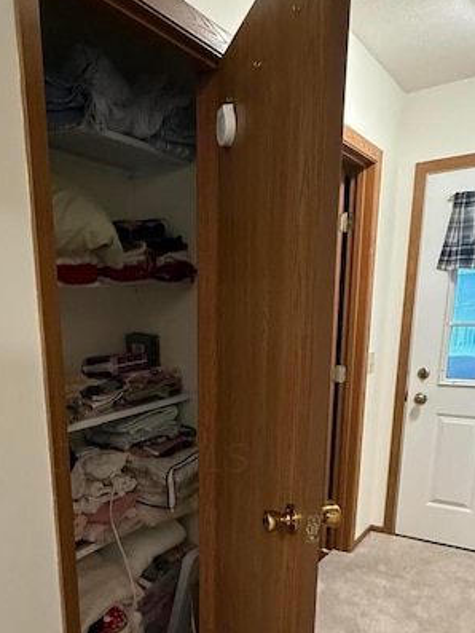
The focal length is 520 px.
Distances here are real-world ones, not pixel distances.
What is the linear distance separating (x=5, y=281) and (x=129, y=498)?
3.30ft

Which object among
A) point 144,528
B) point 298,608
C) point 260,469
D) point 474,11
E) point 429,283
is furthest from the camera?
point 429,283

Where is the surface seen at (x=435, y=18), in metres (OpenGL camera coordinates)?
(0.68, 1.02, -2.47)

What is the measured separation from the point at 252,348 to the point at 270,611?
0.65 metres

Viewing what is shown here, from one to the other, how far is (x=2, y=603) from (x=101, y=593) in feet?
2.10

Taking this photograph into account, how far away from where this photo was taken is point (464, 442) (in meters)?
2.95

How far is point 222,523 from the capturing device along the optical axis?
1.67 m

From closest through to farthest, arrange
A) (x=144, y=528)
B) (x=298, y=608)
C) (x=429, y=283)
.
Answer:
(x=298, y=608), (x=144, y=528), (x=429, y=283)

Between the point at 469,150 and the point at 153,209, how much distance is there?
1684 mm

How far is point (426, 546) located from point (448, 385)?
0.90m

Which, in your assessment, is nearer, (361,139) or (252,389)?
(252,389)

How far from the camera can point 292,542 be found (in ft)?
3.51

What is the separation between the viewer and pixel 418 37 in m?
2.62

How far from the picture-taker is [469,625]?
7.09ft

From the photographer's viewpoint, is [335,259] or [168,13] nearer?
[335,259]

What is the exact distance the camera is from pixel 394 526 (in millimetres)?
3070

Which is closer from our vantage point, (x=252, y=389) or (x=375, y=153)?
(x=252, y=389)

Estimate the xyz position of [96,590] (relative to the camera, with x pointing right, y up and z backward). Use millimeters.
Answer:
(-435, -857, -1444)

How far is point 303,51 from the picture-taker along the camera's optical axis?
3.71 feet

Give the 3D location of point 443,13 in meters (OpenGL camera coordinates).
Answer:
(0.70, 1.01, -2.43)

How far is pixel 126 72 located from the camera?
1.99 meters

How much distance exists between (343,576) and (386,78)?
237cm

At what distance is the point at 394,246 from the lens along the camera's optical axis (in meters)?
3.13
